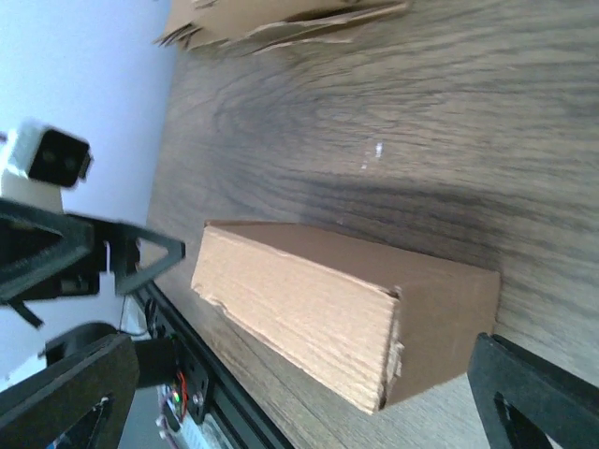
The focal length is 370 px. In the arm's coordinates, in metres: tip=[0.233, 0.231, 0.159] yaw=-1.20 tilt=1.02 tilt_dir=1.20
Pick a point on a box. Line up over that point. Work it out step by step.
Box: pixel (381, 322)
Where the gripper would land: (522, 322)
Gap right in the image ≈ -0.019 m
Gap up in the image ≈ 0.004 m
Image right, in the arm's axes = (cos(yaw), sin(yaw)) = (cos(-1.20), sin(-1.20)) = (0.362, -0.932)
Image up, in the arm's axes = (-sin(yaw), cos(yaw)) = (0.932, 0.362)
Move = gap right · image right + gap up · image up = -0.019 · (0.362, -0.932) + 0.004 · (0.932, 0.362) = (-0.003, 0.019) m
New position = tip + move = (0.233, 0.231) + (-0.003, 0.019) = (0.230, 0.250) m
Length of the move = √((-0.003)² + 0.019²) = 0.019 m
Lined up before moving (within 0.02 m)? 0.019 < 0.02, so yes
